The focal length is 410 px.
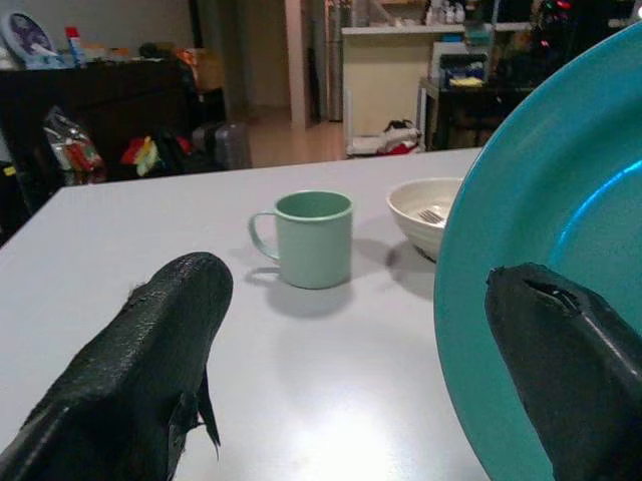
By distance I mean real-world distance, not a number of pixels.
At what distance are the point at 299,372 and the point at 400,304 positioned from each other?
0.408 ft

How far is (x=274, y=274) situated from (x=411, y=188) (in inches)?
7.54

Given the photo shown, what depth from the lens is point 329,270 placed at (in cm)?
40.1

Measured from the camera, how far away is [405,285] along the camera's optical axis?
41.4 cm

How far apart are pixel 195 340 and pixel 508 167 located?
0.12 m

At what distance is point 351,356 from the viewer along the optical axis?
1.090ft

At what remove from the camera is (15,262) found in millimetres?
490

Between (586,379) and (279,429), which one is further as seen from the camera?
(279,429)

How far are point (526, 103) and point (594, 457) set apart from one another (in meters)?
0.12

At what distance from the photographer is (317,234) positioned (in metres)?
0.37

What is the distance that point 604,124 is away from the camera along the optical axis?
0.451ft

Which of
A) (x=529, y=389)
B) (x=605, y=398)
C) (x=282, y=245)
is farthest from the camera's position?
(x=282, y=245)

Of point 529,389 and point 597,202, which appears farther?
point 597,202

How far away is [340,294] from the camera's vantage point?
0.41 meters

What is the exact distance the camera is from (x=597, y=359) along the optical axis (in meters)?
0.07

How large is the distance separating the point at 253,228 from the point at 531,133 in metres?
0.31

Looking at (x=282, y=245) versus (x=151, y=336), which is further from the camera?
(x=282, y=245)

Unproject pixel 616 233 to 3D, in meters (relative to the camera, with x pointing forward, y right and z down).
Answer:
(0.143, 0.103, -0.003)

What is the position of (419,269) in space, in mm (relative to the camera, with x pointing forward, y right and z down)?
(438, 102, 30)

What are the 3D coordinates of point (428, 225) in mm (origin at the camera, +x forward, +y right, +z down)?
(387, 99, -15)

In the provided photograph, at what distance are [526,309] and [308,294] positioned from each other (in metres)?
0.33

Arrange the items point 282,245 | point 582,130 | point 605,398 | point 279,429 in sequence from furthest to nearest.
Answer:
1. point 282,245
2. point 279,429
3. point 582,130
4. point 605,398

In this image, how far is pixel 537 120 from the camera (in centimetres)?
14.3
